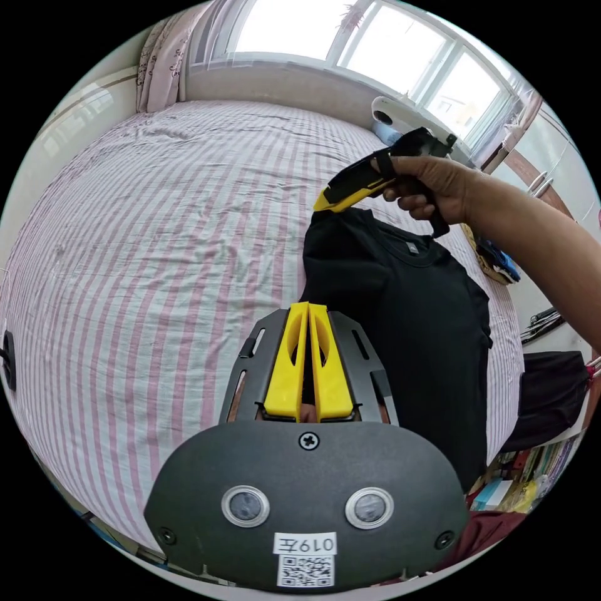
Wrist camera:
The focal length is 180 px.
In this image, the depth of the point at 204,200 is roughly 269 millimeters.
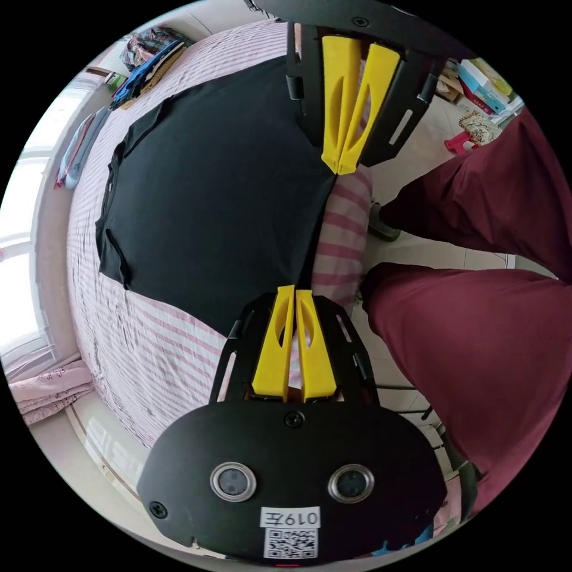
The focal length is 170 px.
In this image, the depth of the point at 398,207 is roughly 380 millimeters.
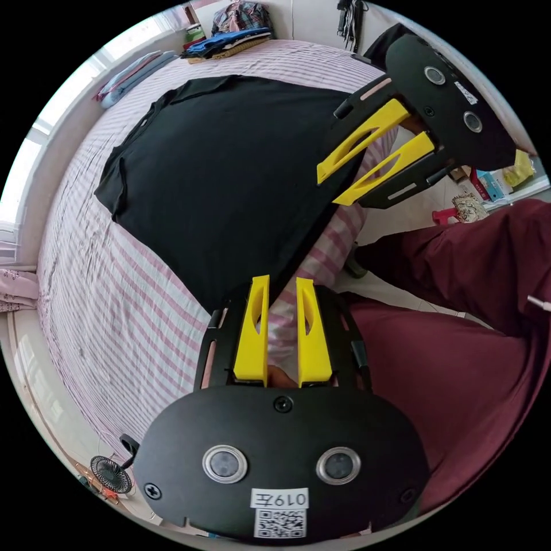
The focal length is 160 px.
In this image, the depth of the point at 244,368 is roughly 63 millimeters.
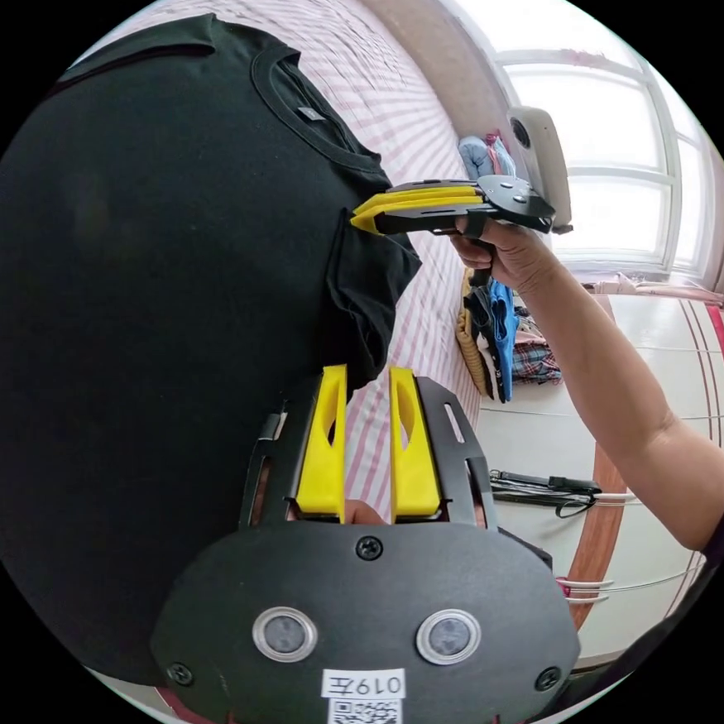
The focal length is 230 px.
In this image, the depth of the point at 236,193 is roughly 132 millimeters.
